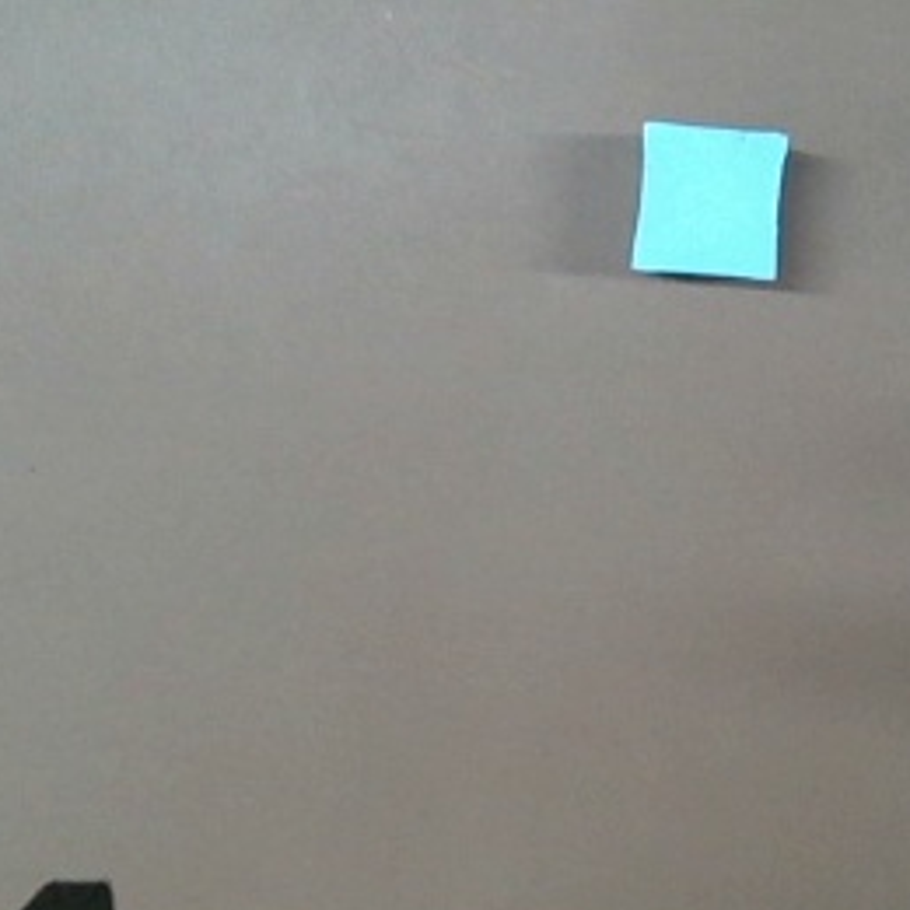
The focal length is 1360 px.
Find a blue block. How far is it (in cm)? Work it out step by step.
Pixel: (712, 183)
Opposite edges: (703, 273), (715, 130)
Apparent size = √((715 − 703)² + (273 − 130)²) = 144 px
Actual size ≈ 5.7 cm
Depth = focal length × actual size / apparent size = 1360 × 5.7 / 144 = 53.8 cm
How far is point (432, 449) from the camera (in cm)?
63.3
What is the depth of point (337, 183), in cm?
61.7
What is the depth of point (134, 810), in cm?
66.7
